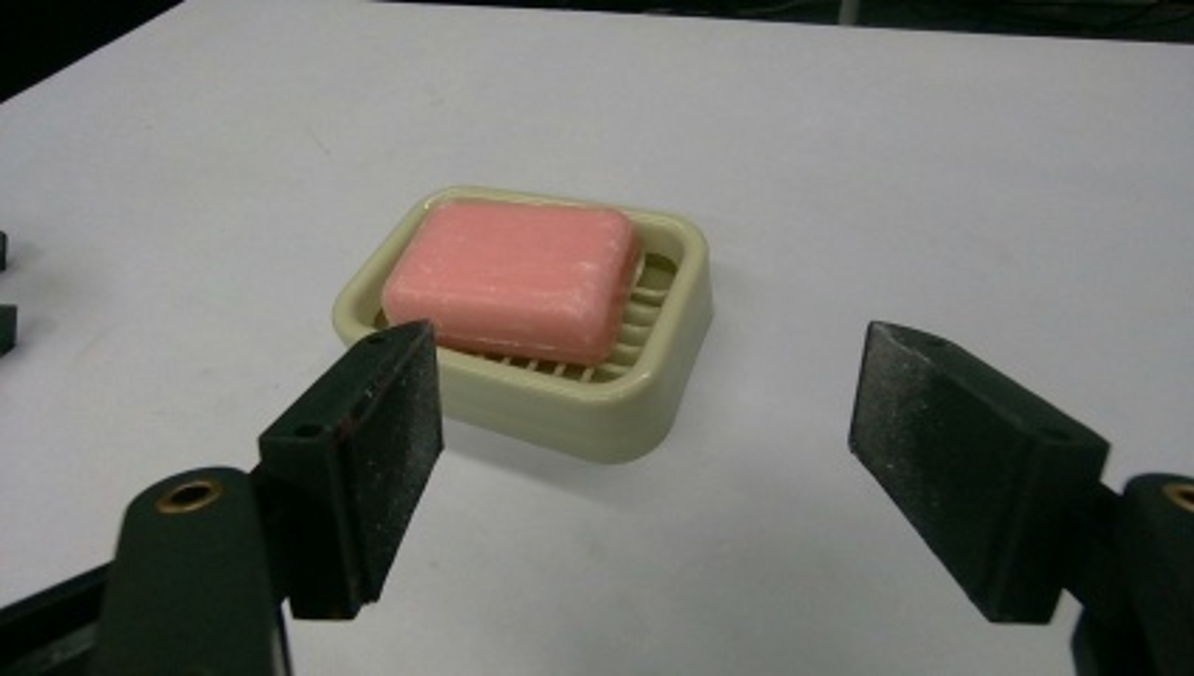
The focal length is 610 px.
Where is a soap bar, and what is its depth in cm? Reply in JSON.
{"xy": [511, 271], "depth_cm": 19.4}
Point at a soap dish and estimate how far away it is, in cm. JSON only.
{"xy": [595, 412], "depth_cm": 17.9}
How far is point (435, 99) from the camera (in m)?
0.367
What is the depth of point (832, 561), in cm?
16.7
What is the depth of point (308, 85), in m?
0.407
